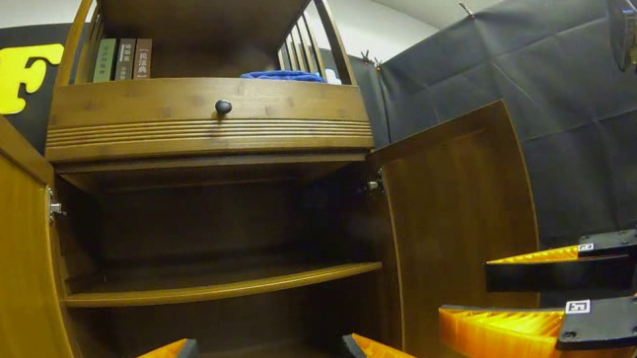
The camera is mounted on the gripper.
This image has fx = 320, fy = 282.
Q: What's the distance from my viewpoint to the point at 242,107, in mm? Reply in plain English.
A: 493 mm from the camera.
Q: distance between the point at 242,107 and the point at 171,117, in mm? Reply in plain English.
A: About 117 mm.
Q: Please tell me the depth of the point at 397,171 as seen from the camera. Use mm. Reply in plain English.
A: The depth is 515 mm.
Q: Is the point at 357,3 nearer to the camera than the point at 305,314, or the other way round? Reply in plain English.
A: The point at 305,314 is the nearer one.
